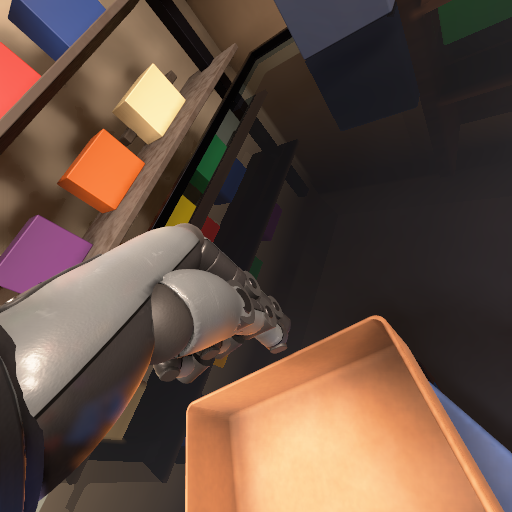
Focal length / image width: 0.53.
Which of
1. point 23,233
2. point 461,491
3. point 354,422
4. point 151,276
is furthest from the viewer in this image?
point 23,233

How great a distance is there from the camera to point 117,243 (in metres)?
1.082

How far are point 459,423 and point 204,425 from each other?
0.190 metres

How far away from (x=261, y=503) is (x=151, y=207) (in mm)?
2085

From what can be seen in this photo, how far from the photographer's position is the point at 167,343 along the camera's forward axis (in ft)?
0.266

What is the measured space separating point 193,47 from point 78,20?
59.0 cm

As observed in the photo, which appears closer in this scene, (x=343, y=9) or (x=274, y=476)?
(x=274, y=476)

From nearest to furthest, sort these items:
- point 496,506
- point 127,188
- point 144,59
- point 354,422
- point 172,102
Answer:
point 496,506
point 354,422
point 127,188
point 172,102
point 144,59

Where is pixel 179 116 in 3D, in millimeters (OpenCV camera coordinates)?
(-392, -714, 1443)

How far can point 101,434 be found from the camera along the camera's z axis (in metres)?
0.062

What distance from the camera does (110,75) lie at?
186.8 centimetres

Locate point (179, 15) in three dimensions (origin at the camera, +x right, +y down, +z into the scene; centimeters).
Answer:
(-40.4, -127.0, 148.8)

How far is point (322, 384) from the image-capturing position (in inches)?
9.39

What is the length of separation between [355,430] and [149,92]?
5.265 feet

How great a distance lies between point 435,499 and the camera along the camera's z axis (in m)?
0.166

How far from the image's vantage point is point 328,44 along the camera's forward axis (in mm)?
627

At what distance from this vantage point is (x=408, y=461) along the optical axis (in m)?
0.181

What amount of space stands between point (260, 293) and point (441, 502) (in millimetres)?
161

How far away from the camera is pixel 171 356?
85 millimetres

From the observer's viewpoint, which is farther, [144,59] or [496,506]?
[144,59]

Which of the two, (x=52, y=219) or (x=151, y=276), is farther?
(x=52, y=219)

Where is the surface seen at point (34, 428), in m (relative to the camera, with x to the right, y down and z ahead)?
(-0.038, 0.030, 0.049)

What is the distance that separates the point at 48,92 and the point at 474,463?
1417 millimetres
